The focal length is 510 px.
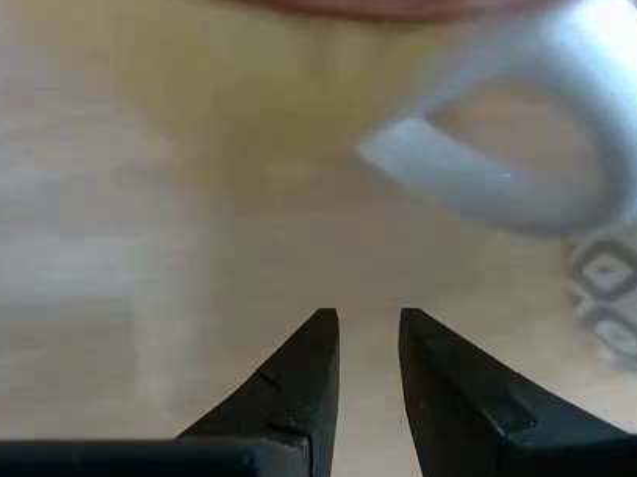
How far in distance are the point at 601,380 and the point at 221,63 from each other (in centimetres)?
14.5

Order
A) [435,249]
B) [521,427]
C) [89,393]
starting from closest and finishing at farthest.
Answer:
[521,427]
[89,393]
[435,249]

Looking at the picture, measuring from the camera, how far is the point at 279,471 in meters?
0.035

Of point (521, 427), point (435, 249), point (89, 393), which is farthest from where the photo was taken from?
point (435, 249)

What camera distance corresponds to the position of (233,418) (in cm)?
6.1

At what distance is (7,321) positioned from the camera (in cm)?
12.0

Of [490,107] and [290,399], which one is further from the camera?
[490,107]

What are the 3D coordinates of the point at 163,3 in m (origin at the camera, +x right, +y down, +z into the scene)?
(-0.039, -0.060, 0.133)

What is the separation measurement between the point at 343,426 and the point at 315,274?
0.135 ft

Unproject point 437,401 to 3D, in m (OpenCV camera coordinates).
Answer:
(0.019, 0.027, 0.082)

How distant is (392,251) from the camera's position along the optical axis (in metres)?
0.141

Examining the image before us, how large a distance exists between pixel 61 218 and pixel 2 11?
5.1 centimetres

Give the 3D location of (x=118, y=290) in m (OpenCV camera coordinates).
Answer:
(-0.049, 0.013, 0.125)

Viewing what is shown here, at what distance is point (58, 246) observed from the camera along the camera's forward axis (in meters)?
0.123

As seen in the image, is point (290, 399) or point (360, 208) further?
point (360, 208)

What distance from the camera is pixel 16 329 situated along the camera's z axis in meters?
0.120

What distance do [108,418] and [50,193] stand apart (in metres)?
0.056

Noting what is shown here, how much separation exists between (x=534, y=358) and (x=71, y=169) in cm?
13.7

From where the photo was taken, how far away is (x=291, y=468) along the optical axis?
37mm

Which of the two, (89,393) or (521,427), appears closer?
(521,427)

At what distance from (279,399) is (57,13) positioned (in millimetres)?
114

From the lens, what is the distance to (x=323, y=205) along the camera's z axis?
0.138 m

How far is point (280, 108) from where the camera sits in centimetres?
13.7
